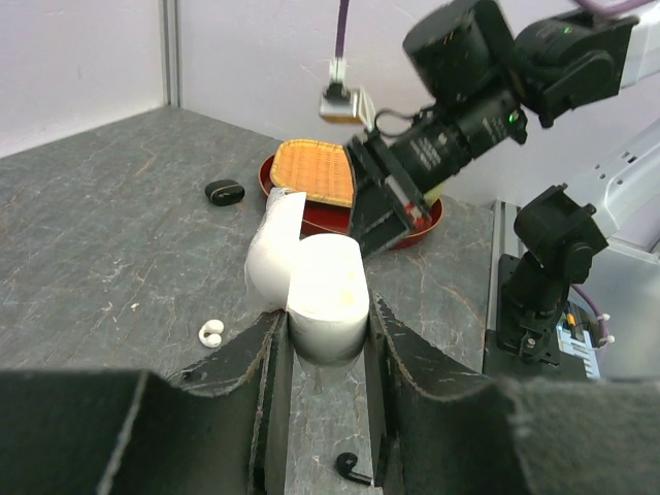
What's the distance to the point at x=29, y=157 from the camera position?
roughly 589 mm
What's the distance to the point at x=97, y=267 from the camera position?
roughly 437 mm
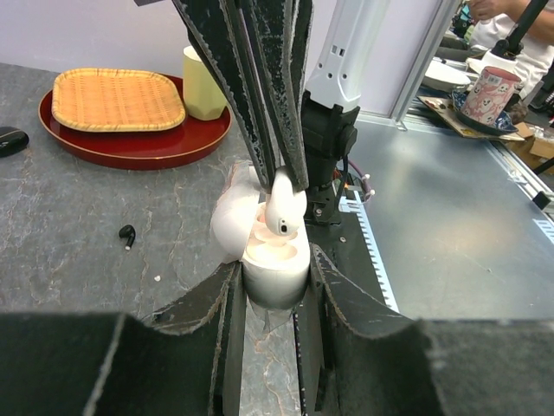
What's the distance to the point at x=151, y=133 from the camera position?
roughly 561 mm
What's the distance to the point at x=353, y=85 from the camera position?
roughly 408 mm
